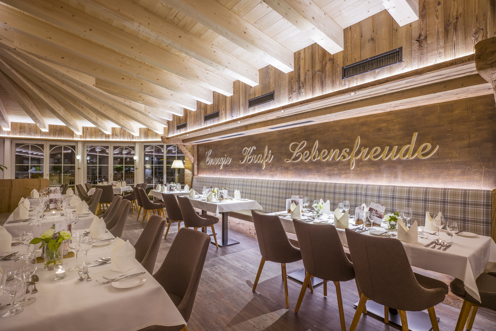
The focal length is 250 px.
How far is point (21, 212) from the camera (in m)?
2.820
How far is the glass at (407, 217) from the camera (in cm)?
232.4
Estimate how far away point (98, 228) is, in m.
2.081
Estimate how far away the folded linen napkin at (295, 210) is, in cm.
290.3
